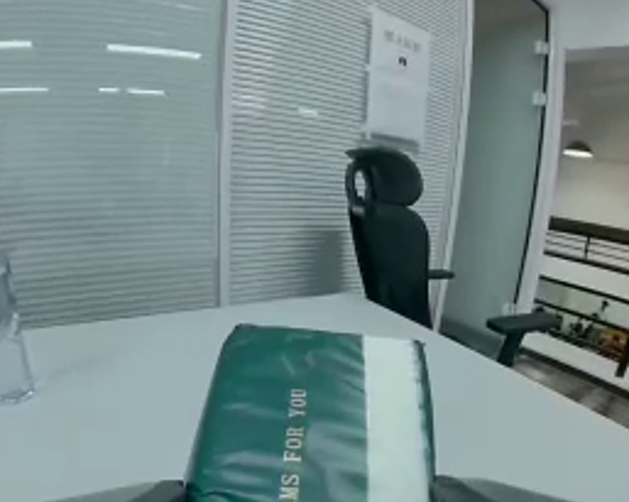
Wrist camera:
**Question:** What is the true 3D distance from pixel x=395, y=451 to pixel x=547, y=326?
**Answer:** 110.7 cm

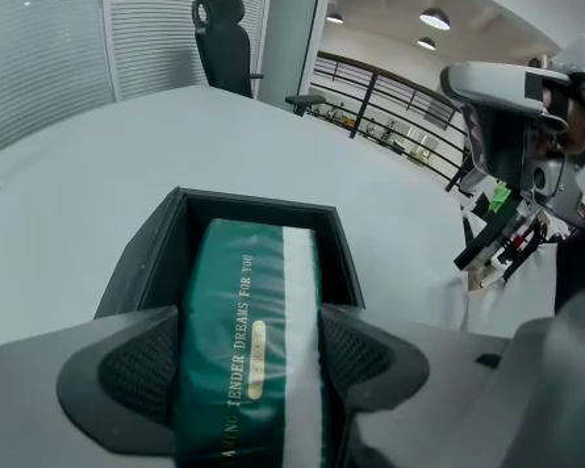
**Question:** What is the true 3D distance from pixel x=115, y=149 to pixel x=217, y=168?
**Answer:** 22.2 cm

